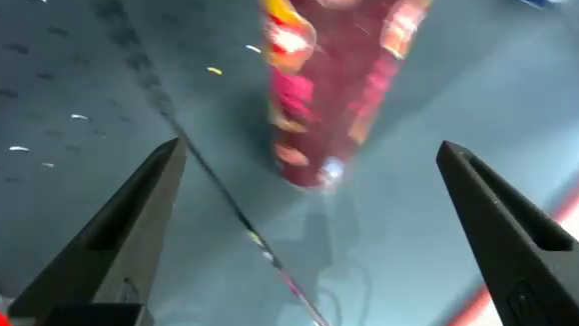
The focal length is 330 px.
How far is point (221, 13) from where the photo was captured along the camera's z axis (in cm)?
28.2

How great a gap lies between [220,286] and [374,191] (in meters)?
0.148

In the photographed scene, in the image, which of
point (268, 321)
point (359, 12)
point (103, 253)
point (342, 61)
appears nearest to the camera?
point (103, 253)

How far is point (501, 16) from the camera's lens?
0.381 m

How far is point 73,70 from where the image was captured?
240mm

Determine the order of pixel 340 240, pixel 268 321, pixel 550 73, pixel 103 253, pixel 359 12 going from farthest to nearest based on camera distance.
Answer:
pixel 550 73, pixel 340 240, pixel 268 321, pixel 359 12, pixel 103 253

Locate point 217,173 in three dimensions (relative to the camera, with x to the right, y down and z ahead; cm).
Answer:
(-6.4, 1.0, 29.0)

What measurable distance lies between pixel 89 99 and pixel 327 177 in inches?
8.01

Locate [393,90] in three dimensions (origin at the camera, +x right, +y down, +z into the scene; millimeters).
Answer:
(105, -72, 329)

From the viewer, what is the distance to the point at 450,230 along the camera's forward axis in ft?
0.867

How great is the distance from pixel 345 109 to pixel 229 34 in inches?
6.70

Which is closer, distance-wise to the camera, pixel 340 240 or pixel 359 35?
pixel 359 35

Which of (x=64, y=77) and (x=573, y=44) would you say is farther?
(x=573, y=44)

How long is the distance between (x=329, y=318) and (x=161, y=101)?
239mm

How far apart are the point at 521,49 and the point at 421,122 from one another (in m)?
0.161

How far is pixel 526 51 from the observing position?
35.6 centimetres

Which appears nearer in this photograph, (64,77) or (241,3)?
(64,77)

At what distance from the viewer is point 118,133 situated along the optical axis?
0.996 feet

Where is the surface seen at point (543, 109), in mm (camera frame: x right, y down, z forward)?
(250, -53, 320)

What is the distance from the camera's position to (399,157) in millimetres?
295

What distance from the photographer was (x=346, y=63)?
0.505 feet

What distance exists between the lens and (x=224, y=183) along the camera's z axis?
11.22 inches

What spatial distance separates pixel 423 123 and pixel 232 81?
0.635 feet
